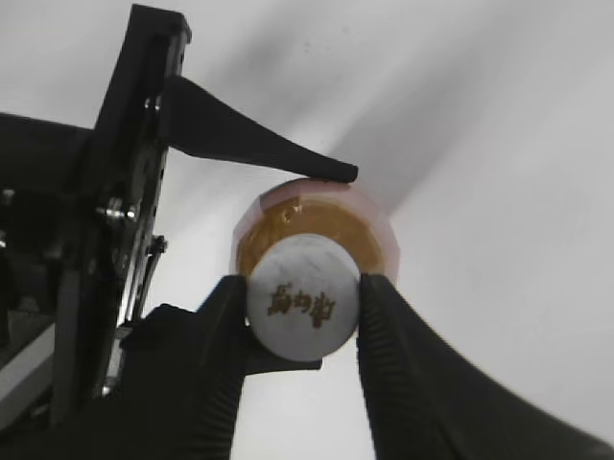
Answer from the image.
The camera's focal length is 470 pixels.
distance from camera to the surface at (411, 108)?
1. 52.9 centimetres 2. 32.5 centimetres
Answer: 2.
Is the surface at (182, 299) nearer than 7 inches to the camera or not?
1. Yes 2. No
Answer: 2.
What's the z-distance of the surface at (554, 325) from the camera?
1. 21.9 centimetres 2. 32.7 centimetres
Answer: 2.
